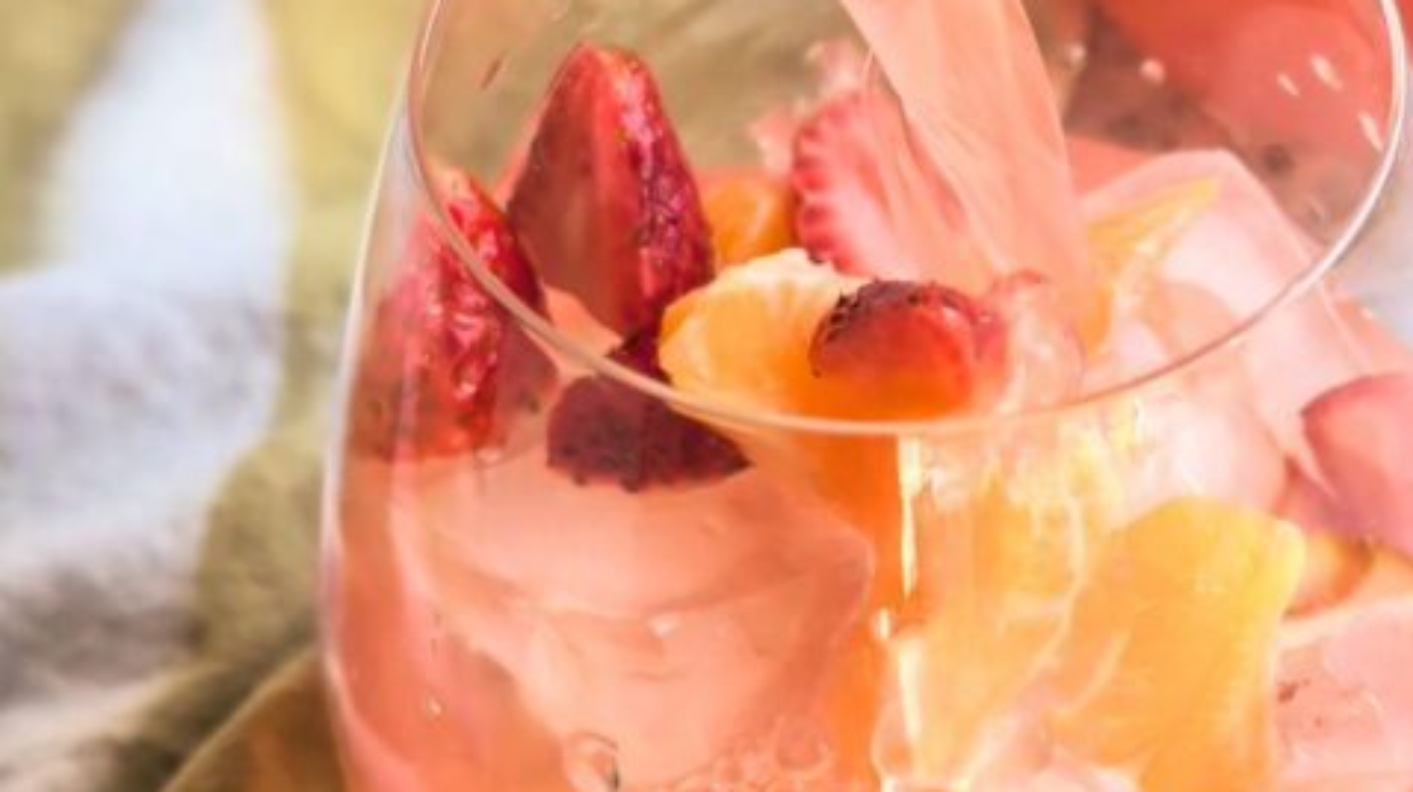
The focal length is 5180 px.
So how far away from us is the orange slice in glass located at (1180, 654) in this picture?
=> From the lens, the orange slice in glass located at (1180, 654) is about 38.9 cm away.
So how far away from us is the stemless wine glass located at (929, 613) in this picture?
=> From the lens, the stemless wine glass located at (929, 613) is about 38.7 cm away.
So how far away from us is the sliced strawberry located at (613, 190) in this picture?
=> From the lens, the sliced strawberry located at (613, 190) is about 41.9 cm away.
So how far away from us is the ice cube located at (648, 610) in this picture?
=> From the lens, the ice cube located at (648, 610) is about 39.6 cm away.
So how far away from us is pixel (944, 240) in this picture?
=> From the lens, pixel (944, 240) is about 42.9 cm away.
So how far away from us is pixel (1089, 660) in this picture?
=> From the lens, pixel (1089, 660) is about 38.9 cm away.
